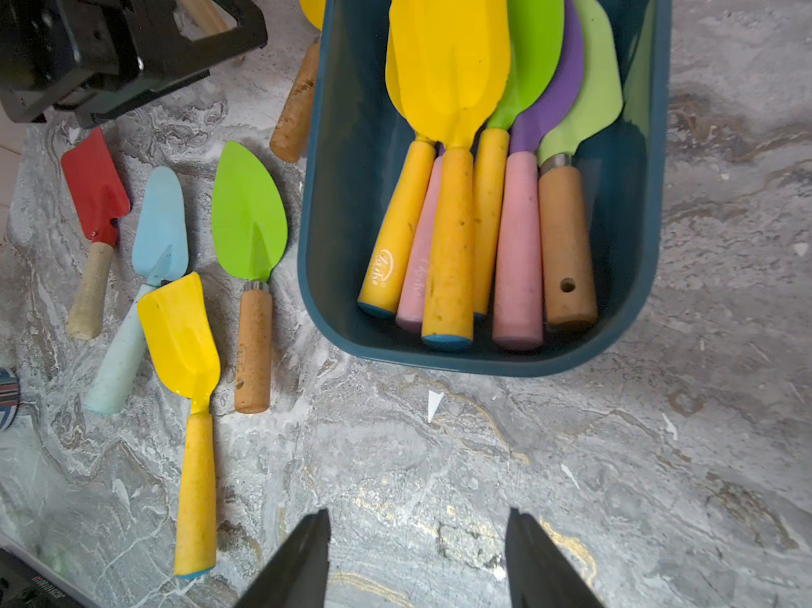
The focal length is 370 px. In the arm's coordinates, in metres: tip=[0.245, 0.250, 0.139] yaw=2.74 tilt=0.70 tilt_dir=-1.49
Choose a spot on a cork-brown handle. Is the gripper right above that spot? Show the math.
Cork-brown handle: at (571, 306)
Going straight down, the gripper lands at: (503, 449)
Gap right in the image ≈ 0.040 m
Gap up in the image ≈ 0.068 m
Image right, in the arm's axes = (cos(yaw), sin(yaw)) = (cos(2.74), sin(2.74)) = (-0.920, 0.391)
Image up, in the arm's axes = (-sin(yaw), cos(yaw)) = (-0.391, -0.920)
Move = gap right × image right + gap up × image up = 0.040 × (-0.920, 0.391) + 0.068 × (-0.391, -0.920) = (-0.063, -0.047) m
Goal = tip + move = (0.245, 0.250) + (-0.063, -0.047) = (0.182, 0.203) m
Distance to move = √((-0.063)² + (-0.047)²) = 0.079 m
Lined up (within 0.02 m)? 0.079 ≥ 0.02, so no
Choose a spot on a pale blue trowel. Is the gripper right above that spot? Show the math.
Pale blue trowel: at (162, 252)
Going straight down, the gripper lands at: (503, 449)
Gap right in the image ≈ -0.282 m
Gap up in the image ≈ 0.138 m
Image right, in the arm's axes = (cos(yaw), sin(yaw)) = (cos(2.74), sin(2.74)) = (-0.920, 0.391)
Image up, in the arm's axes = (-sin(yaw), cos(yaw)) = (-0.391, -0.920)
Move = gap right × image right + gap up × image up = -0.282 × (-0.920, 0.391) + 0.138 × (-0.391, -0.920) = (0.205, -0.237) m
Goal = tip + move = (0.245, 0.250) + (0.205, -0.237) = (0.450, 0.013) m
Distance to move = √(0.205² + (-0.237)²) = 0.313 m
Lined up (within 0.02 m)? 0.313 ≥ 0.02, so no
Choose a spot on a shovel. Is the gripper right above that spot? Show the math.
Shovel: at (173, 316)
Going straight down, the gripper lands at: (503, 449)
Gap right in the image ≈ -0.249 m
Gap up in the image ≈ 0.082 m
Image right, in the arm's axes = (cos(yaw), sin(yaw)) = (cos(2.74), sin(2.74)) = (-0.920, 0.391)
Image up, in the arm's axes = (-sin(yaw), cos(yaw)) = (-0.391, -0.920)
Move = gap right × image right + gap up × image up = -0.249 × (-0.920, 0.391) + 0.082 × (-0.391, -0.920) = (0.197, -0.173) m
Goal = tip + move = (0.245, 0.250) + (0.197, -0.173) = (0.442, 0.077) m
Distance to move = √(0.197² + (-0.173)²) = 0.262 m
Lined up (within 0.02 m)? 0.262 ≥ 0.02, so no
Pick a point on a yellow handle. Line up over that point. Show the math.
Yellow handle: at (195, 534)
Going straight down, the gripper lands at: (503, 449)
Gap right in the image ≈ -0.206 m
Gap up in the image ≈ -0.062 m
Image right, in the arm's axes = (cos(yaw), sin(yaw)) = (cos(2.74), sin(2.74)) = (-0.920, 0.391)
Image up, in the arm's axes = (-sin(yaw), cos(yaw)) = (-0.391, -0.920)
Move = gap right × image right + gap up × image up = -0.206 × (-0.920, 0.391) + (-0.062) × (-0.391, -0.920) = (0.214, -0.024) m
Goal = tip + move = (0.245, 0.250) + (0.214, -0.024) = (0.459, 0.226) m
Distance to move = √(0.214² + (-0.024)²) = 0.215 m
Lined up before moving (within 0.02 m)? 0.215 ≥ 0.02, so no
